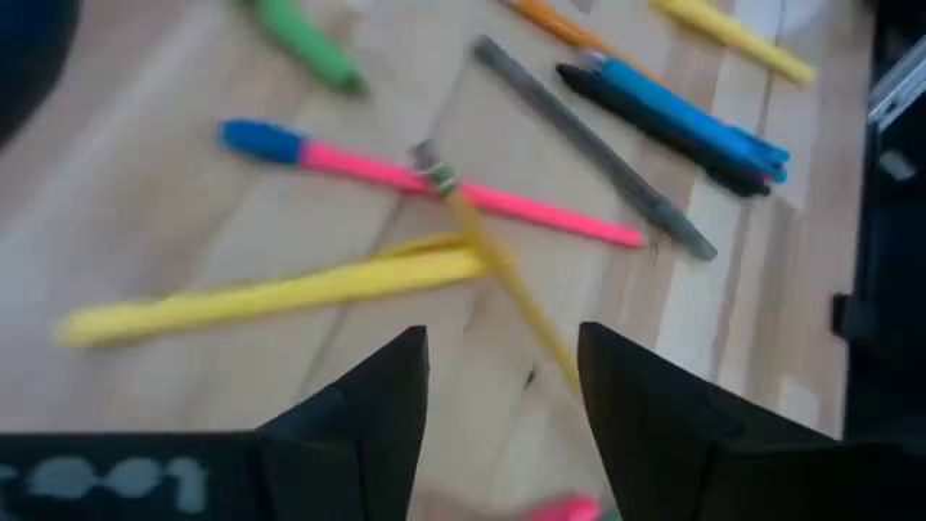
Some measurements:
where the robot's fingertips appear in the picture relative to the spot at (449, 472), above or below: above
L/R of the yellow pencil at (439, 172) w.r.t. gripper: left
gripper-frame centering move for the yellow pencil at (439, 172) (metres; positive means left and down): (0.021, -0.027)
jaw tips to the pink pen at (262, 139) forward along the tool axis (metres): 0.056
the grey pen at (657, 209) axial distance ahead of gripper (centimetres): 12.4
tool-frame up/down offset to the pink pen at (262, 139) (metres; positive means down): -0.042
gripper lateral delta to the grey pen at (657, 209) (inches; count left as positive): -3.2
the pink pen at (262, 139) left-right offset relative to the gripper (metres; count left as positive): 0.075
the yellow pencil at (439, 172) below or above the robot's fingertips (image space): above
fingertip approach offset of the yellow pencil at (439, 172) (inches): 3.4
